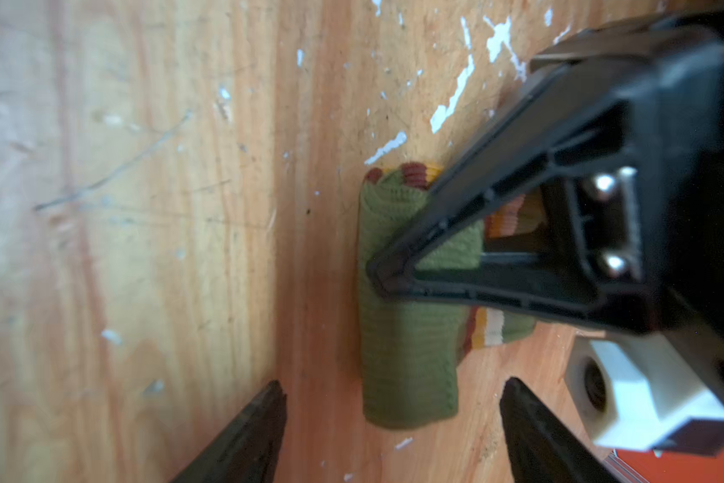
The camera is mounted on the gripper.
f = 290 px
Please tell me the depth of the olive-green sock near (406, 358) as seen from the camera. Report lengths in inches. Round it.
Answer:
Its depth is about 4 inches.
